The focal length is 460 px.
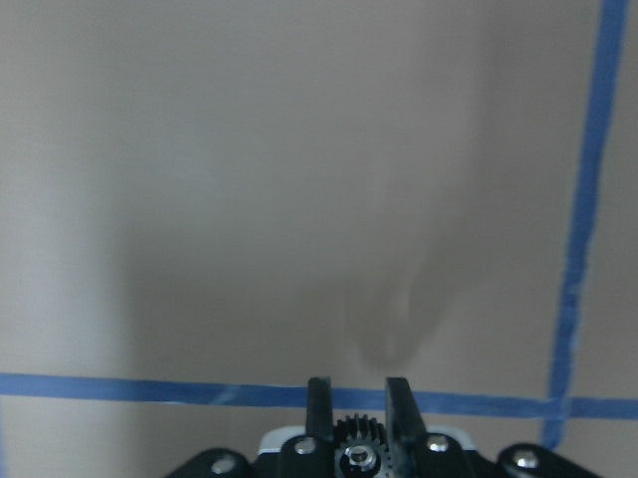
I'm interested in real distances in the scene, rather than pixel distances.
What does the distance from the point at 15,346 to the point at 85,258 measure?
0.05 m

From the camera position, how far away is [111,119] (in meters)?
0.17

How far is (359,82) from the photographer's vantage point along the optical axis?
170 millimetres

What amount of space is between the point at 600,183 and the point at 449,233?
6.1 centimetres

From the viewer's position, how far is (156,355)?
0.624 ft

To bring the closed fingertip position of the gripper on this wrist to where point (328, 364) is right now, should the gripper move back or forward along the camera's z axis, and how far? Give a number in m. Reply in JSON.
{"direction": "forward", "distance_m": 0.031}

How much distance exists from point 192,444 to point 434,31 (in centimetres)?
19.2

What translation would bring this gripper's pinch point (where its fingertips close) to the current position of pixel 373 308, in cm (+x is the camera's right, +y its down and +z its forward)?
(0.8, -3.0, 2.7)

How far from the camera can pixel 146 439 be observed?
0.20 meters

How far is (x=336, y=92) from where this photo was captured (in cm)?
17.0

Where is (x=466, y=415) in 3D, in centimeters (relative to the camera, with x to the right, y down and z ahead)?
(6.2, 7.5, 19.7)

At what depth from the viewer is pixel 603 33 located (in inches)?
6.58

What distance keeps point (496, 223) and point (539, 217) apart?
0.02 metres

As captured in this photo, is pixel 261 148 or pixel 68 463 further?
pixel 68 463

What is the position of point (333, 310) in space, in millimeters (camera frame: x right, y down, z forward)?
(5, 28, 187)

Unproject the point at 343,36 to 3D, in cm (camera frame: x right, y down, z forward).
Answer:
(0.8, -7.4, 16.6)

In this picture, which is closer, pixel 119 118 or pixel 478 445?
pixel 119 118

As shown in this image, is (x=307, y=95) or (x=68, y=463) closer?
(x=307, y=95)

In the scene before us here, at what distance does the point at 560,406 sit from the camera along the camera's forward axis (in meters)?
0.20

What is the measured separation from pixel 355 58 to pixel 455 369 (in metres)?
0.13

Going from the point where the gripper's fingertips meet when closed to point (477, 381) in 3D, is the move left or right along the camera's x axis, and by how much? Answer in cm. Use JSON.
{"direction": "right", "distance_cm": 5.3}

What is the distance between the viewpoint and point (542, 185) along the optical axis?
17.8 centimetres

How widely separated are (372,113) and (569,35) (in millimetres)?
76

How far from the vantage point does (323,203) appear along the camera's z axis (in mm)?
178

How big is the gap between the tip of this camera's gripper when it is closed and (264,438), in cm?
5.1
